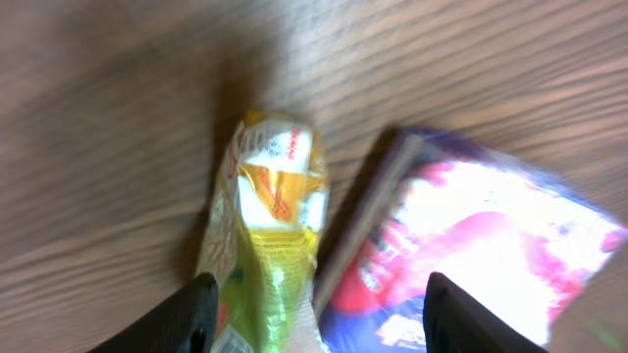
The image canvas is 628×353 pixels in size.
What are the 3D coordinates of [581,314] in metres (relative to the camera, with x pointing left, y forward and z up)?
(-0.236, 0.280, -0.121)

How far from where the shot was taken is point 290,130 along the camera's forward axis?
0.389 feet

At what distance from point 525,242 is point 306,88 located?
12.4cm

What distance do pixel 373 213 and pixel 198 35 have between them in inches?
4.38

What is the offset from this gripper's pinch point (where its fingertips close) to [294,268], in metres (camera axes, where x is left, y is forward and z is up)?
(0.007, 0.033, -0.003)

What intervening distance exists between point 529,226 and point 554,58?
10.0 cm

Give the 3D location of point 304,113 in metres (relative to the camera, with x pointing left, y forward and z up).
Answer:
(0.006, 0.162, 0.033)

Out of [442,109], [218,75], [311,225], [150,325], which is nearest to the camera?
[150,325]

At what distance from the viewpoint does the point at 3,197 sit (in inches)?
6.01

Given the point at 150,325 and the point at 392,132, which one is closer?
the point at 150,325

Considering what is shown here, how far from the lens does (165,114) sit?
0.492ft

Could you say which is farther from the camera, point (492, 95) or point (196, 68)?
point (492, 95)

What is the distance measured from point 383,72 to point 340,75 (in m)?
0.022

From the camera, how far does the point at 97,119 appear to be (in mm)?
146

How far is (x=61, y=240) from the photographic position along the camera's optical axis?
0.167m

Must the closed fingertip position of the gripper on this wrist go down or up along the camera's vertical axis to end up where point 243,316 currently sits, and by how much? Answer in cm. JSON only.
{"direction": "down", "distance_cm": 2.6}

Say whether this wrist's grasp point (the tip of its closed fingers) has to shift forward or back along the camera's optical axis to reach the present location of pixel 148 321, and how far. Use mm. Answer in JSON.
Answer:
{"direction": "back", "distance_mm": 30}

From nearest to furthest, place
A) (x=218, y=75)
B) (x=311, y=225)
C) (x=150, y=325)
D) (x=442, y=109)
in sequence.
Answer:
(x=150, y=325) < (x=311, y=225) < (x=218, y=75) < (x=442, y=109)

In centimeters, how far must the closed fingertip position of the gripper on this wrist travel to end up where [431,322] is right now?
3.4

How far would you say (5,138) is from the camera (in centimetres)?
14.2

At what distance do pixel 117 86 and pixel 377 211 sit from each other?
0.130 m

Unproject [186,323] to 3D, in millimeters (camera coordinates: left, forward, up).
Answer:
(30, 74, -34)

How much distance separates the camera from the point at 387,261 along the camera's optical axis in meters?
0.143

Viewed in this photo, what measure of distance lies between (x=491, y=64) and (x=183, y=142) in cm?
16.5

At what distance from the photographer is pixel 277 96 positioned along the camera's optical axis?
15.6 centimetres

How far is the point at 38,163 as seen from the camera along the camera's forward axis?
0.489ft
